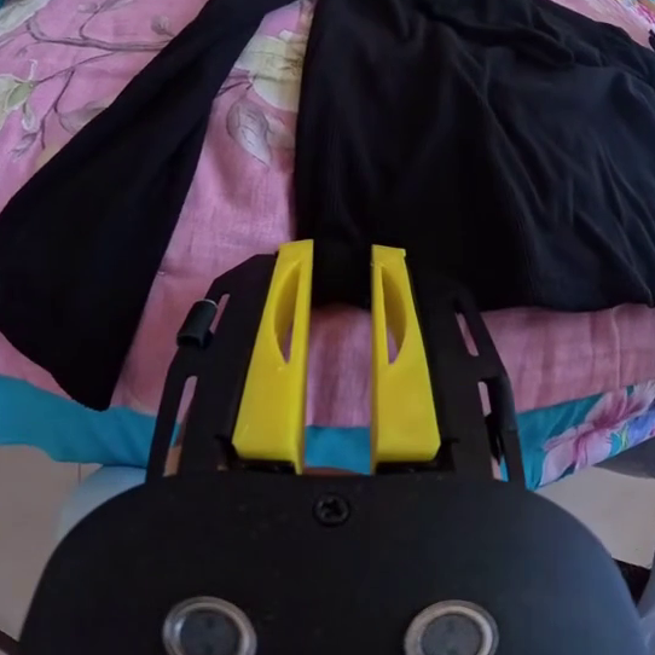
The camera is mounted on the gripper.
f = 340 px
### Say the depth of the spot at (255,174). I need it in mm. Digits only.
168

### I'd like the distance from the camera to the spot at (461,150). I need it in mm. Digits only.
170

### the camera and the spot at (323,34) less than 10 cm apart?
no

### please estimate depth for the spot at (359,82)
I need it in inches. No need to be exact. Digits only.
7

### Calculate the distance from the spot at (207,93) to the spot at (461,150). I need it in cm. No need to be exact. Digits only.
16

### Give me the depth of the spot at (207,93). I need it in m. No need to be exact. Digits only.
0.16

